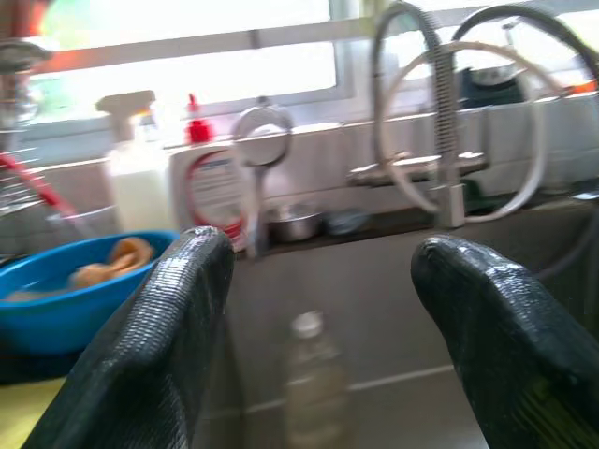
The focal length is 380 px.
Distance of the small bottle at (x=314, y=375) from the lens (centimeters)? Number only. 43.0
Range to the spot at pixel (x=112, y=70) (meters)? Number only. 0.463
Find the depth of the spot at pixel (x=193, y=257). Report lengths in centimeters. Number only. 7.6
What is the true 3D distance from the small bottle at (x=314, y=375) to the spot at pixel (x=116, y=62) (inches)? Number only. 17.7
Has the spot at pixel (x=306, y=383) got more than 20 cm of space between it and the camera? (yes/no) yes
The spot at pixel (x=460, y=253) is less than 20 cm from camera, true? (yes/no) yes
